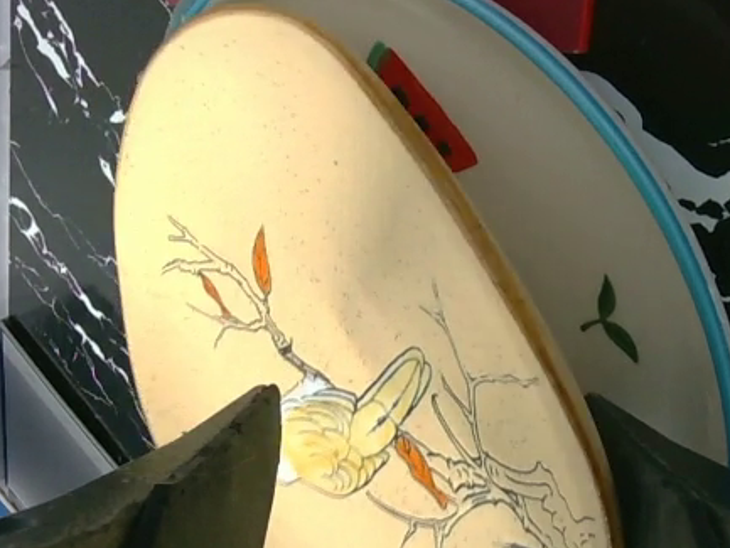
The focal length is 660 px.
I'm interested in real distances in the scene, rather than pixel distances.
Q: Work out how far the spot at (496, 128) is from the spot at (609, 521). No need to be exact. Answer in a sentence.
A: The distance separating the spot at (496, 128) and the spot at (609, 521) is roughly 76 millimeters.
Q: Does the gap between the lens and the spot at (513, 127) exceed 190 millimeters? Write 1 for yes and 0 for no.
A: 0
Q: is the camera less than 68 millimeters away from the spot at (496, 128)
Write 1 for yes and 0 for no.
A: 0
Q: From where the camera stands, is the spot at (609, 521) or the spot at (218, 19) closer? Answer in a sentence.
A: Between the spot at (609, 521) and the spot at (218, 19), the one closer to the camera is the spot at (609, 521).
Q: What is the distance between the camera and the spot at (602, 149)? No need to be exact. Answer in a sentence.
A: The camera is separated from the spot at (602, 149) by 111 millimeters.
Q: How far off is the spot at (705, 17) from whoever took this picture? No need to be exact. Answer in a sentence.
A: From where the picture was taken, the spot at (705, 17) is about 128 millimeters away.
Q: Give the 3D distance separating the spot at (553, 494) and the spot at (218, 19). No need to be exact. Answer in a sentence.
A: The distance of the spot at (553, 494) from the spot at (218, 19) is about 114 millimeters.
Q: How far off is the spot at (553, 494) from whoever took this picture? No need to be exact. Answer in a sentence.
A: The camera's distance to the spot at (553, 494) comes out to 111 millimeters.
